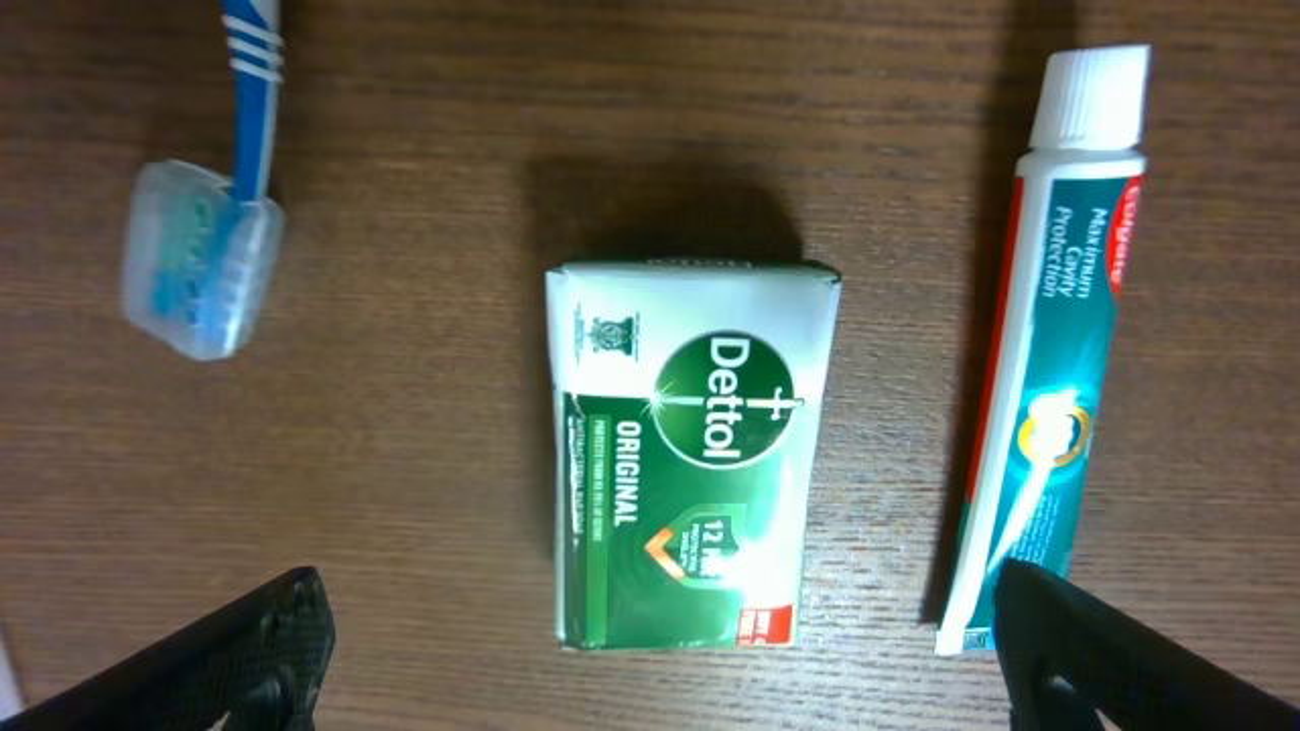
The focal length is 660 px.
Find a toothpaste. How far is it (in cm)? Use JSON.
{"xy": [1047, 346], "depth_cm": 13.6}
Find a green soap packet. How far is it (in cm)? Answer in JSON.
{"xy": [691, 451], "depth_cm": 13.2}
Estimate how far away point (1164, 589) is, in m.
0.18
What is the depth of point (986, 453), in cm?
15.1
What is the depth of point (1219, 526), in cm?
17.2
